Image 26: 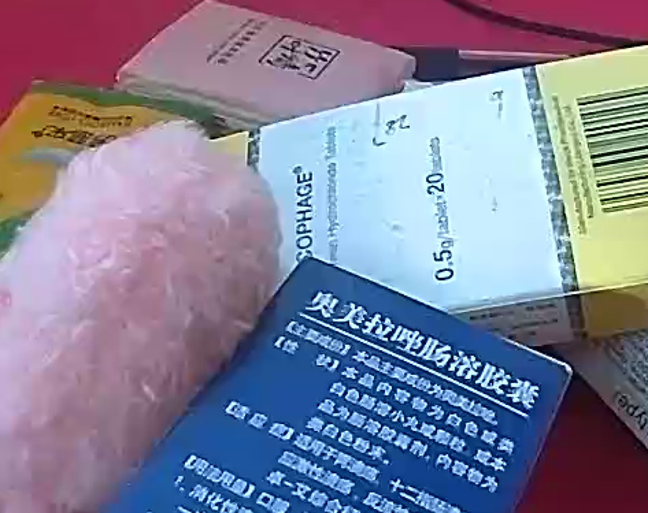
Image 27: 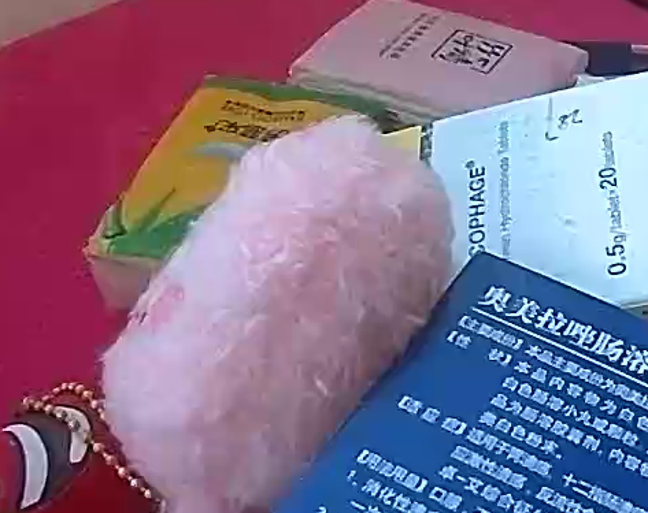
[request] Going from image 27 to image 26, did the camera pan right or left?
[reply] right
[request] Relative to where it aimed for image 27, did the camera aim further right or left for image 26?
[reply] right
